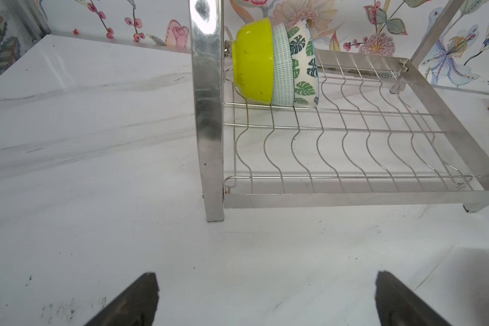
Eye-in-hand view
Question: Would the part of the dish rack seen at (x=381, y=145) be in the half of this photo touching the neighbouring image if the neighbour went on the right?
Answer: Yes.

Question: If the dish rack seen at (x=381, y=145) were pushed sideways toward the image's nearest edge, would it go left or right?
Answer: Right.

